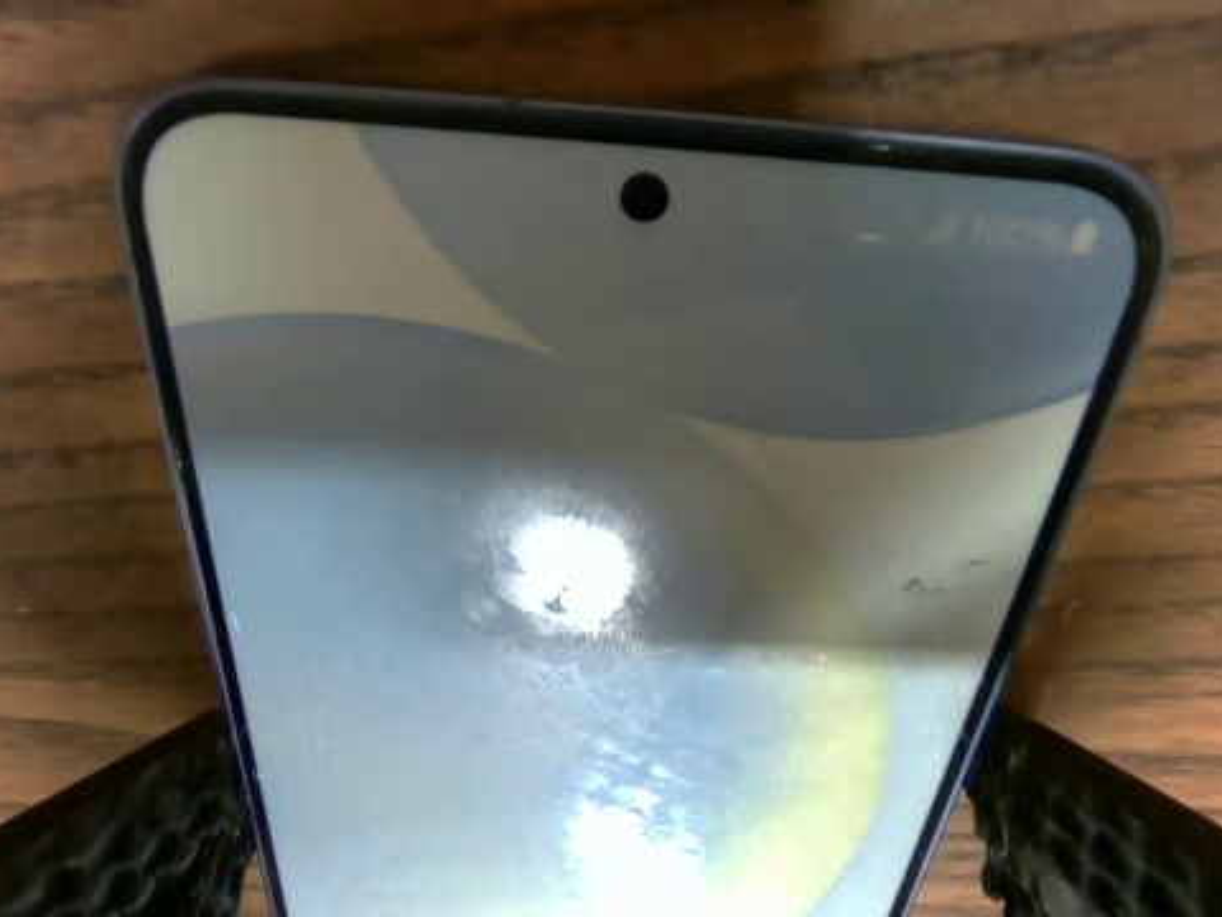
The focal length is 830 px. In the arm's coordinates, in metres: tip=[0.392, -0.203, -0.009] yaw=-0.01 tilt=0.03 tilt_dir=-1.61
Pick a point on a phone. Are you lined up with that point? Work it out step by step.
Phone: pixel (637, 383)
Going straight down, the gripper lands at: (617, 753)
Gap right in the image ≈ 0.002 m
Gap up in the image ≈ 0.048 m
Image right, in the arm's axes = (cos(yaw), sin(yaw)) = (cos(-0.01), sin(-0.01)) = (1.000, -0.010)
Image up, in the arm's axes = (-sin(yaw), cos(yaw)) = (0.010, 1.000)
Move = gap right × image right + gap up × image up = 0.002 × (1.000, -0.010) + 0.048 × (0.010, 1.000) = (0.002, 0.048) m
Target = tip + move = (0.392, -0.203) + (0.002, 0.048) = (0.394, -0.155) m
Distance to move = √(0.002² + 0.048²) = 0.048 m
Lined up (within 0.02 m)? 0.048 ≥ 0.02, so no
